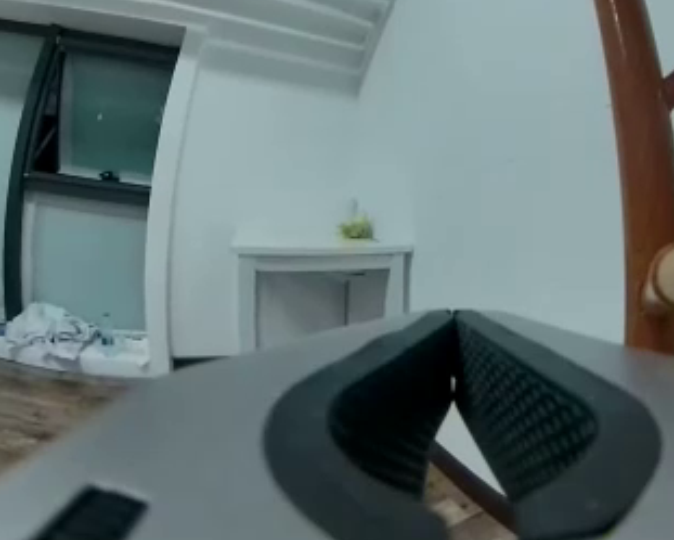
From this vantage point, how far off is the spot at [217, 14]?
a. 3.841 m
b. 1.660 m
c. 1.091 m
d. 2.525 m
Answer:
b
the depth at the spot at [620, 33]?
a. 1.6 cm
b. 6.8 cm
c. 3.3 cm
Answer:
b
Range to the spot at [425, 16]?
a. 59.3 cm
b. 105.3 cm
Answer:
b
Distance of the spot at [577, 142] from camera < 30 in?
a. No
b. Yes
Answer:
b
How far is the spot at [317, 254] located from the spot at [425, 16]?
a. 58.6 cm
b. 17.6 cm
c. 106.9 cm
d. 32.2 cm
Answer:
c
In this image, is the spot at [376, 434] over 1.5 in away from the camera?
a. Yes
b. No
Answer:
a
